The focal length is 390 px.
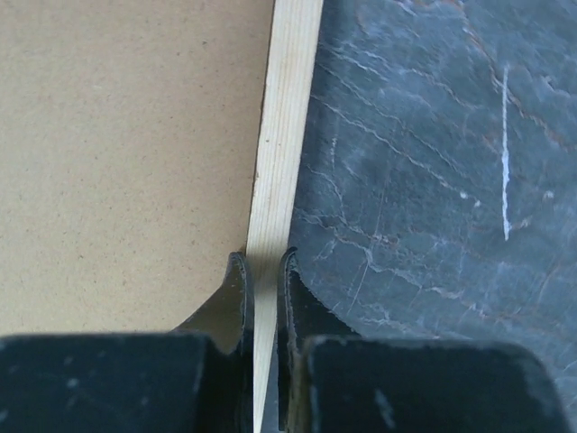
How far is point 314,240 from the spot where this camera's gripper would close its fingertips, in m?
0.024

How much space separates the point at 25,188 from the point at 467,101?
170 mm

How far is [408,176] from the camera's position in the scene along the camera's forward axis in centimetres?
15.7

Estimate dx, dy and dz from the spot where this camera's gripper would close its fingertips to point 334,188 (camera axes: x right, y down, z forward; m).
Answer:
(0.026, -0.028, 0.008)

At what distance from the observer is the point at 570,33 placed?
14.5cm

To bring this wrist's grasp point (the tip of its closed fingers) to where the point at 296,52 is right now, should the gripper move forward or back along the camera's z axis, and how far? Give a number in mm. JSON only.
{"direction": "back", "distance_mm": 27}

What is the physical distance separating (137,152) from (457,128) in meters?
0.122

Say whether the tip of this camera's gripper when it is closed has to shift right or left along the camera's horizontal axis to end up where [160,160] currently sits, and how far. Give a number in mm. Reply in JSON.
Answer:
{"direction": "left", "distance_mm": 40}

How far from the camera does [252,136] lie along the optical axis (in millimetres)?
145

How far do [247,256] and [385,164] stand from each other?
6.5 centimetres

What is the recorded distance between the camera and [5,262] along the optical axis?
0.150 m

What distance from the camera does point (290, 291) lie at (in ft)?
0.333

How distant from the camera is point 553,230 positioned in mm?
165

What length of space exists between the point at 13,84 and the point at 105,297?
0.086 m

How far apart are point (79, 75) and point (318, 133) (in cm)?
8.8

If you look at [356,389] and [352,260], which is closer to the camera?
[356,389]

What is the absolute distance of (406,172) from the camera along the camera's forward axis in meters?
0.156

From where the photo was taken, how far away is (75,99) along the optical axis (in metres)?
0.135

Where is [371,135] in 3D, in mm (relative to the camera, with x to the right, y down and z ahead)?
(32, -31, 152)

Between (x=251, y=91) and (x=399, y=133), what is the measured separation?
0.194 ft

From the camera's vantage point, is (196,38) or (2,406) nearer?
(2,406)

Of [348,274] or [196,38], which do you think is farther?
[348,274]

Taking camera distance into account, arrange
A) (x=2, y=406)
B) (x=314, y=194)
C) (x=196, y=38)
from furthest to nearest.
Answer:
(x=314, y=194), (x=196, y=38), (x=2, y=406)

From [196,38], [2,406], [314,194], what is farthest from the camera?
[314,194]

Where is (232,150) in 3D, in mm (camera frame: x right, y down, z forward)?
(-21, -25, 145)

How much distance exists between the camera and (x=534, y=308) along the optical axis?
175 mm

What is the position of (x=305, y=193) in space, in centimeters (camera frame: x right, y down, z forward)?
(0.6, -0.9, 15.7)
